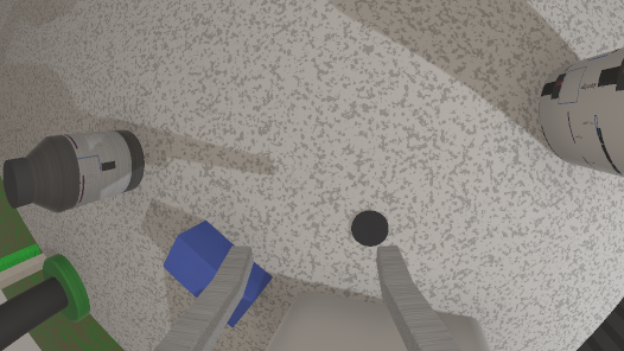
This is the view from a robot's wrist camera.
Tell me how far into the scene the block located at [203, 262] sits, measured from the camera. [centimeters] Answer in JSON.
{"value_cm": 17.9}

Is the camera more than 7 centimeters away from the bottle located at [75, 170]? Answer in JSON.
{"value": true}

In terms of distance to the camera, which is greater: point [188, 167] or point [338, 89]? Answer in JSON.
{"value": "point [188, 167]"}

